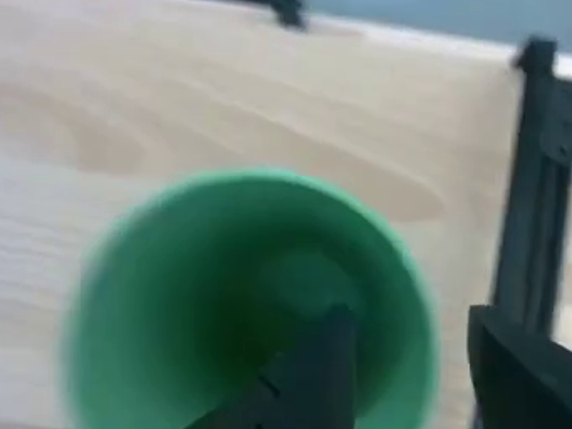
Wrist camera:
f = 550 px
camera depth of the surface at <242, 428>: 6.1cm
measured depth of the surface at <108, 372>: 13.9cm
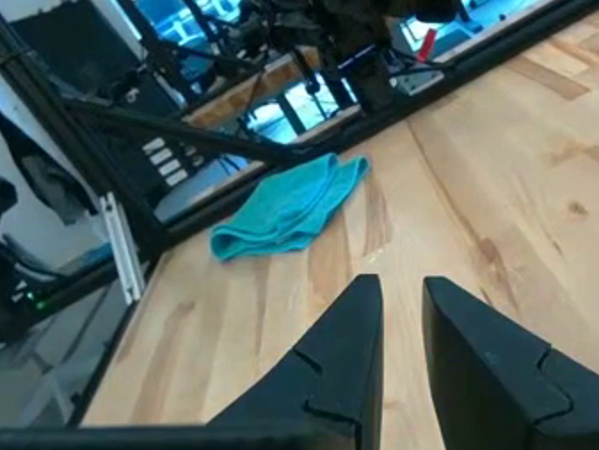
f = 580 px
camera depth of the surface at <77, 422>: 54.5cm
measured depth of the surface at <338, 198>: 61.6cm
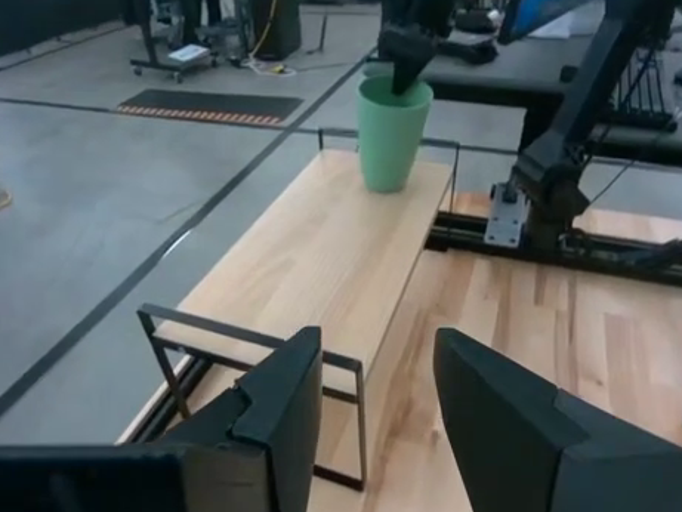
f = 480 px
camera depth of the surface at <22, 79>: 428.7cm
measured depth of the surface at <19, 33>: 443.5cm
